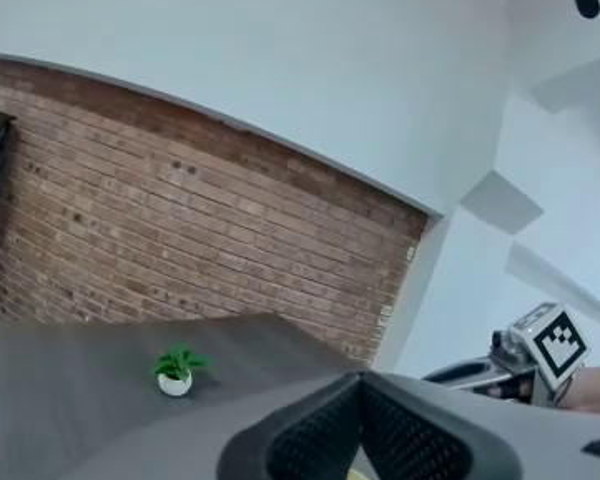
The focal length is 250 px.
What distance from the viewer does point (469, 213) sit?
926 millimetres

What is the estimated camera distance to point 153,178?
1.005 m

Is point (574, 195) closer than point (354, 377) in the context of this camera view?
No

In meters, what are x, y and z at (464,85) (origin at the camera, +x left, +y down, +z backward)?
(-0.763, -0.778, -0.943)

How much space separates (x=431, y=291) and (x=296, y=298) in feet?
1.917

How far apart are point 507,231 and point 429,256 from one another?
439mm

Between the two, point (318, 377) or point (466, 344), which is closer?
point (318, 377)

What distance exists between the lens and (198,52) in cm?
84.8

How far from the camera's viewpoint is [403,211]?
3.615ft

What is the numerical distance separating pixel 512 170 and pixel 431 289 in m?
0.614

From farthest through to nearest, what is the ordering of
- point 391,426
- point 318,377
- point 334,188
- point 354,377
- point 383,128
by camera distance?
1. point 334,188
2. point 383,128
3. point 318,377
4. point 354,377
5. point 391,426

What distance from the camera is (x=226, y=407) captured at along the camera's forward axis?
44.7 cm

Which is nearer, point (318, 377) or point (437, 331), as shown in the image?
point (318, 377)

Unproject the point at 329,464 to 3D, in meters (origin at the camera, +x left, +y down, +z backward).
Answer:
(-0.007, 0.086, -0.076)

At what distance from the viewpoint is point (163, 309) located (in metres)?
1.043

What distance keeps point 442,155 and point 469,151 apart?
0.426ft

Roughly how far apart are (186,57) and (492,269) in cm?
160.3

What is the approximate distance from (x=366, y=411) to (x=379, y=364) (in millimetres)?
1169

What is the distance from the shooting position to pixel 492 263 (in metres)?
0.951

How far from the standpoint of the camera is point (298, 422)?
68 millimetres

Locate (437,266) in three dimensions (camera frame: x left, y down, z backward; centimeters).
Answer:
(-57.0, 11.1, -93.2)

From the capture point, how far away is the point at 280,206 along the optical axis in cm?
105.8

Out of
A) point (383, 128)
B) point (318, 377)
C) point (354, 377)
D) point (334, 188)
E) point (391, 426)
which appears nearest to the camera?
point (391, 426)
